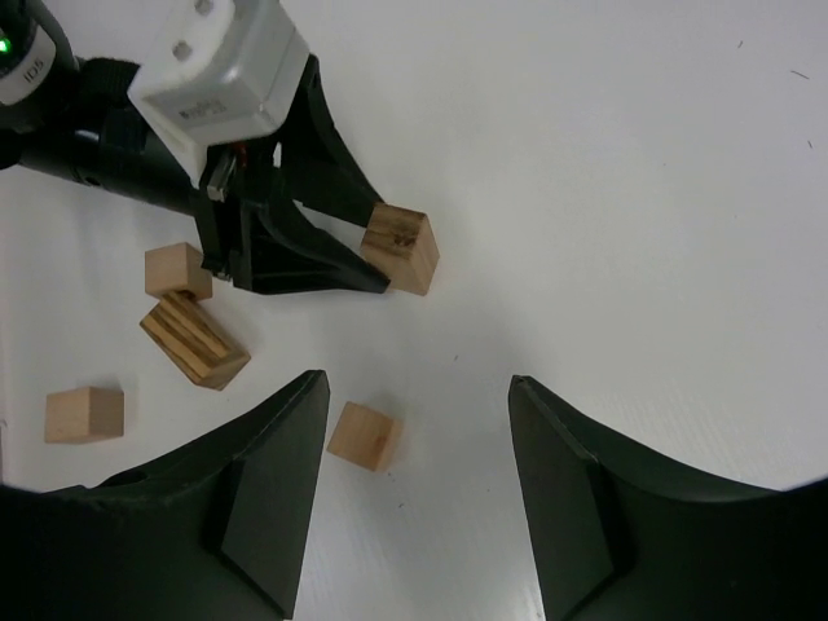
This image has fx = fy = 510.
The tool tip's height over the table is 155 mm.
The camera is 303 mm above the table.
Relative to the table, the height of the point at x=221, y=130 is 156 mm.
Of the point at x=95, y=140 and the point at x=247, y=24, the point at x=247, y=24 is higher.
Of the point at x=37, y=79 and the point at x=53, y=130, the point at x=37, y=79 is higher.
